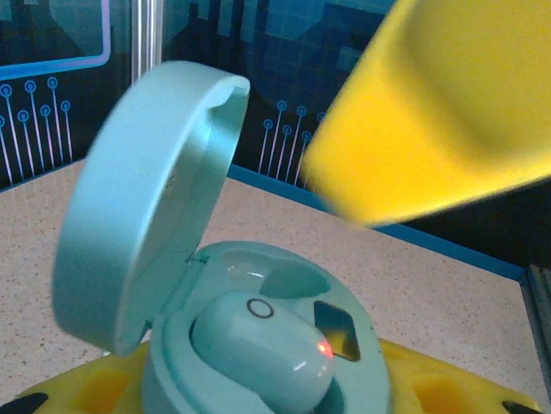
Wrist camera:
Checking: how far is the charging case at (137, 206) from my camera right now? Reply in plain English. 0.043 m from the camera.
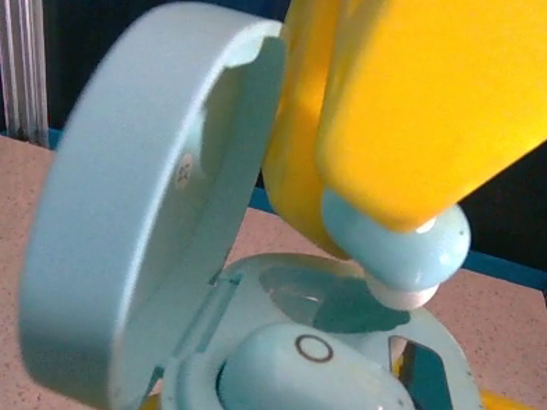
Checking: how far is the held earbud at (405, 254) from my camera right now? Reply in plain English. 0.067 m from the camera.
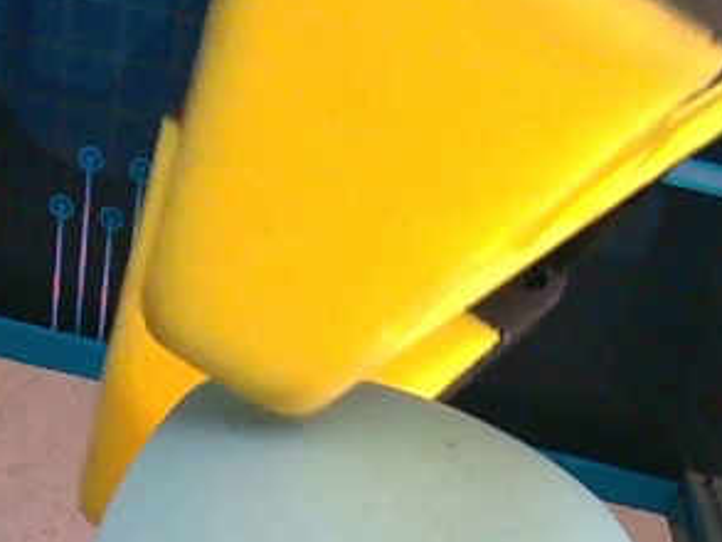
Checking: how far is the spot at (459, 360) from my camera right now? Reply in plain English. 0.134 m from the camera.
